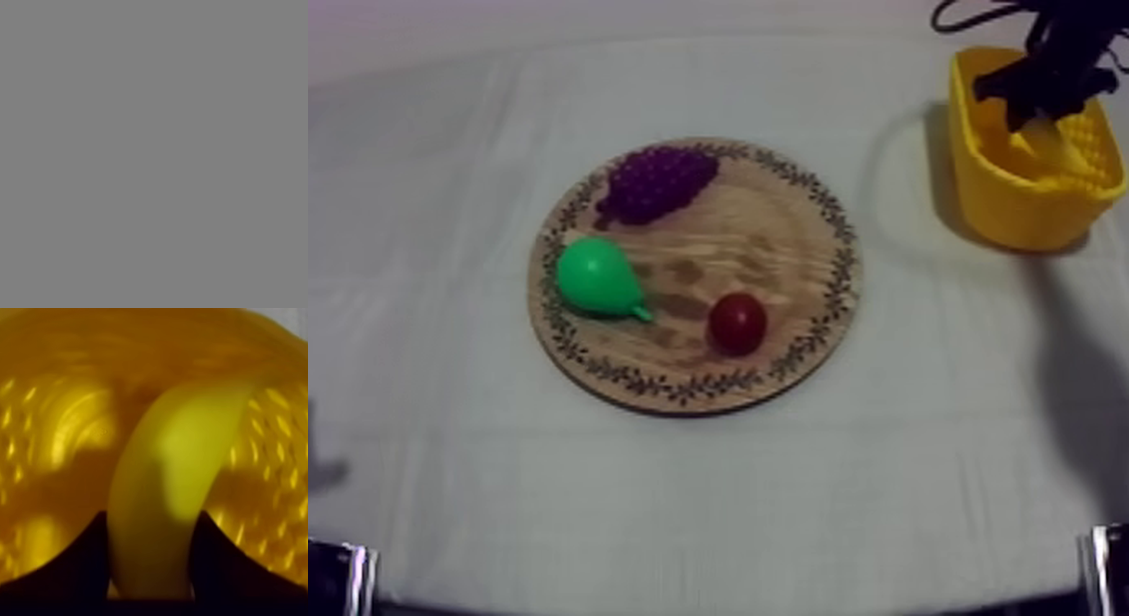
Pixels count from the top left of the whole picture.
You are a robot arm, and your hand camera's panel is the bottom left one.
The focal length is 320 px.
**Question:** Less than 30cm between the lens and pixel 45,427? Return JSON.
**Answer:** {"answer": true}

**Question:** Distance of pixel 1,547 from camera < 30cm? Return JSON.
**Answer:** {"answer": true}

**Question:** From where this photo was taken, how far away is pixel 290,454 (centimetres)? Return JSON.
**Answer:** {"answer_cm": 15.8}

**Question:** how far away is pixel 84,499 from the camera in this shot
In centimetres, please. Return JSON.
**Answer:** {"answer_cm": 19.2}

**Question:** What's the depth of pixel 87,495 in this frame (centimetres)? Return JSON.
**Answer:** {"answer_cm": 19.2}

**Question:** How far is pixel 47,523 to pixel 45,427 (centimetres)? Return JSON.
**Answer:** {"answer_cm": 5.9}

